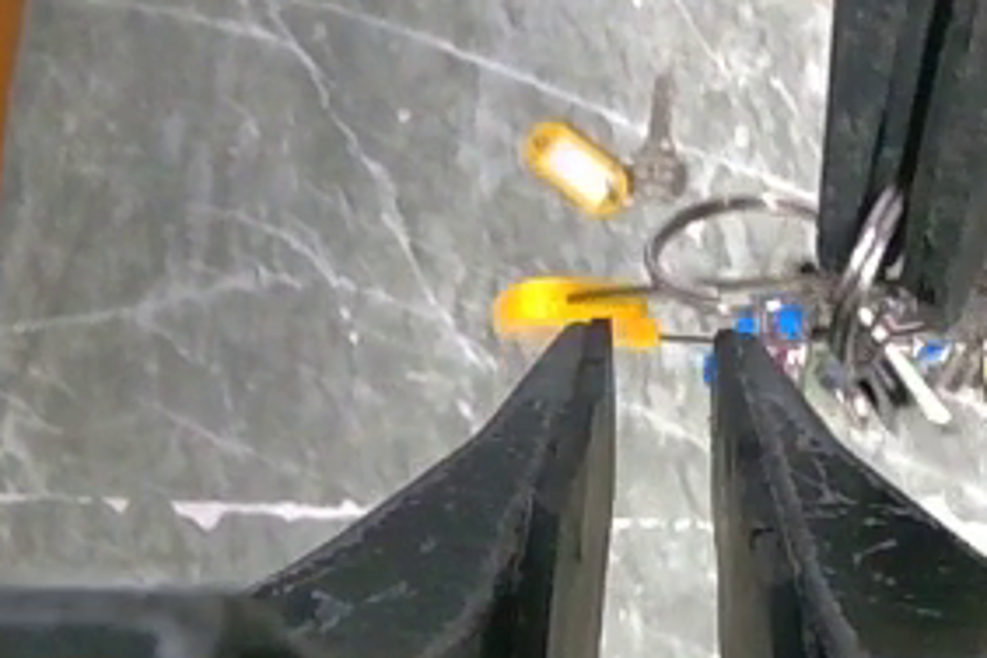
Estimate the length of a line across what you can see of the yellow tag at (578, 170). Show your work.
Actual size: about 4.8 cm
Opposite edges: (530, 135), (623, 202)
Size in pixels = sqrt((623 - 530)^2 + (202 - 135)^2) = 115 px
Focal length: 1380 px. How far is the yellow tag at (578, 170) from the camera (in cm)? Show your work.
Depth = focal length * actual size / size in pixels = 1380 * 4.8 / 115 = 57.6 cm
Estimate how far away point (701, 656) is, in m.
0.512
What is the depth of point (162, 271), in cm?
57.3
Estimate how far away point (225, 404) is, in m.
0.557
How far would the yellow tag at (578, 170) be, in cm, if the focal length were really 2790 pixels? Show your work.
Depth = focal length * actual size / size in pixels = 2790 * 4.8 / 115 = 116.5 cm
